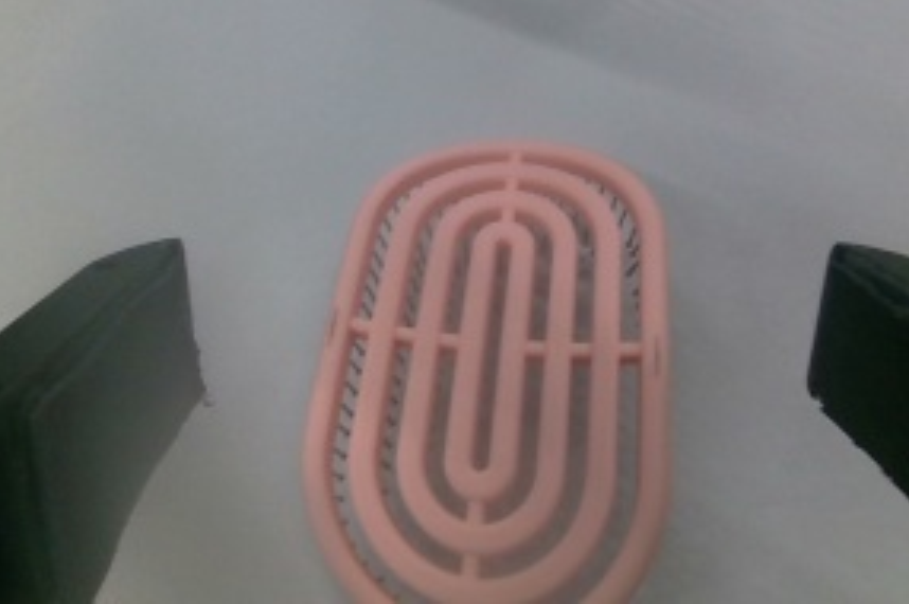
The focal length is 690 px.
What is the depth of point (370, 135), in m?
0.220
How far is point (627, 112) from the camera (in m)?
0.208
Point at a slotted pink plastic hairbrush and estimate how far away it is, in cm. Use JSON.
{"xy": [487, 446], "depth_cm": 14.2}
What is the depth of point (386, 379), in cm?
14.8
